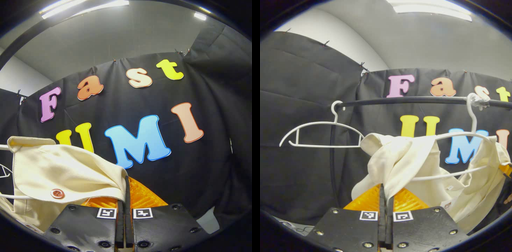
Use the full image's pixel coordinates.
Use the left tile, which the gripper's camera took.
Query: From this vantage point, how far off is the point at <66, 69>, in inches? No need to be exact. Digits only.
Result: 72
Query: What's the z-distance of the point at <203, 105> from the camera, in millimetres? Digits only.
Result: 699
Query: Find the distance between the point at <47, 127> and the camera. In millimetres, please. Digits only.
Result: 721
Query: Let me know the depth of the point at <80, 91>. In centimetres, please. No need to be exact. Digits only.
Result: 79
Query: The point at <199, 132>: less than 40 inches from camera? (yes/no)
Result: Yes
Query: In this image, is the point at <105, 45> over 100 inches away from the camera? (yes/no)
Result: No
